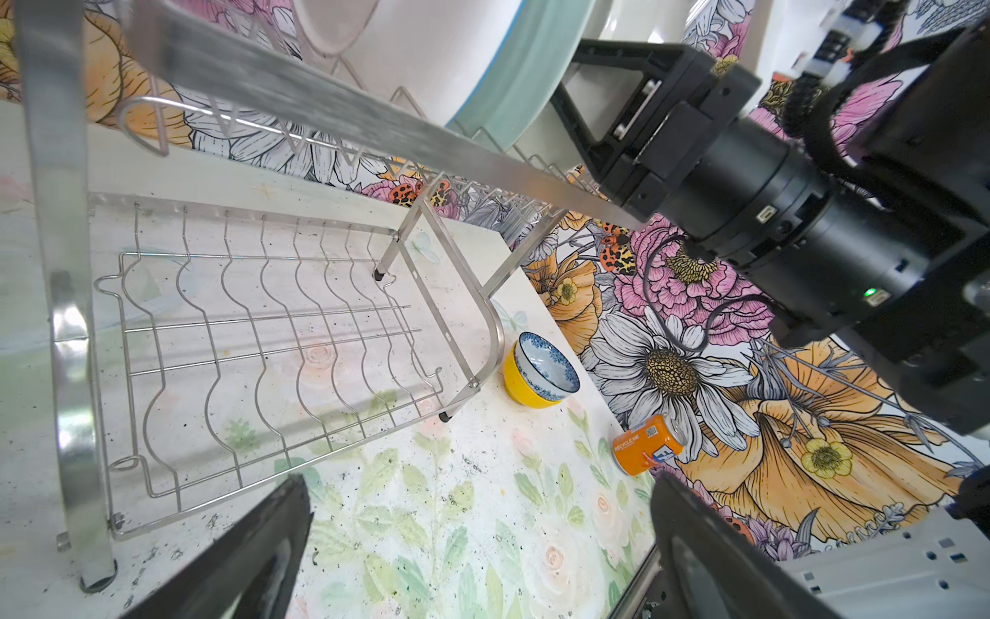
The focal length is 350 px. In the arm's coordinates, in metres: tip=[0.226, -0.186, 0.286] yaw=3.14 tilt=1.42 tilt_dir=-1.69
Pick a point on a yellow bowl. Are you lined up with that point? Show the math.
Yellow bowl: pixel (522, 391)
Where the gripper would land if lowered vertically: below the image
Gap right in the image ~ 0.247 m
Gap up in the image ~ 0.293 m
Image right, in the arm's axes = (cos(yaw), sin(yaw)) = (cos(3.14), sin(3.14)) = (-1.000, 0.002)
Image up, in the arm's axes = (-sin(yaw), cos(yaw)) = (-0.002, -1.000)
Move = gap right * image right + gap up * image up = 0.247 * (-1.000, 0.002) + 0.293 * (-0.002, -1.000) = (-0.248, -0.293) m
New position = tip + move = (0.226, -0.186) + (-0.248, -0.293) = (-0.022, -0.479) m
Length of the move = sqrt((-0.248)**2 + (-0.293)**2) = 0.384 m
Lined up (within 0.02 m)? 0.384 >= 0.02, so no
